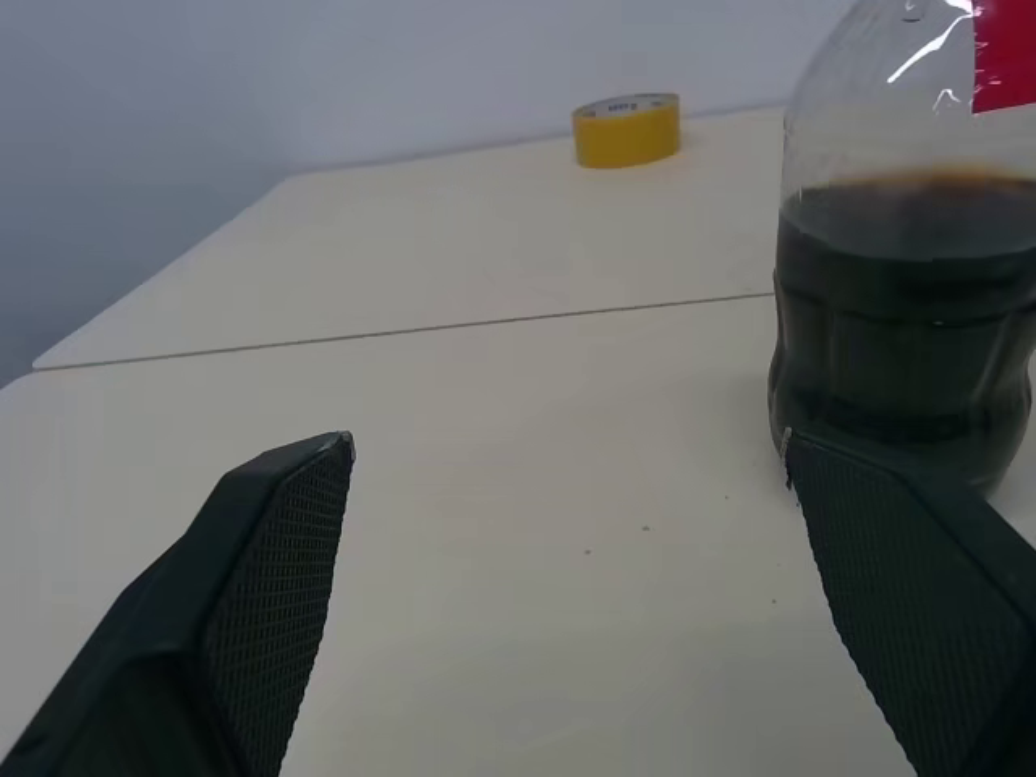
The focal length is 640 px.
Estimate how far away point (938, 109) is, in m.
0.126
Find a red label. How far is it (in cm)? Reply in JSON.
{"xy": [1001, 25], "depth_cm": 11.6}
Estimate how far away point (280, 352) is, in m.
0.319
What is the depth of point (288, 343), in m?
0.327
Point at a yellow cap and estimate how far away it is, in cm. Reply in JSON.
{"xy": [632, 130], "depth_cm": 48.4}
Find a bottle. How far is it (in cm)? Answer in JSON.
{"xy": [904, 279], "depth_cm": 13.8}
